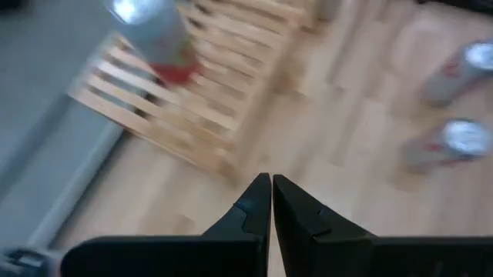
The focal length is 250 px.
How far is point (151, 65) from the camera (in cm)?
29.5
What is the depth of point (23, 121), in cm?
154.8
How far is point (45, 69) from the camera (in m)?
1.65
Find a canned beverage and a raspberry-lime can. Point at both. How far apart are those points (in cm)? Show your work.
Canned beverage: at (151, 26), depth ≈ 24.2 cm
Raspberry-lime can: at (467, 66), depth ≈ 37.2 cm
Offset in the image plane ≈ 42.5 cm
Depth offset = 37.2 - 24.2 = 13.0 cm
Straight-line distance = √(offset in the image plane² + depth offset²) = √(42.5² + 13.0²) = 44.4 cm
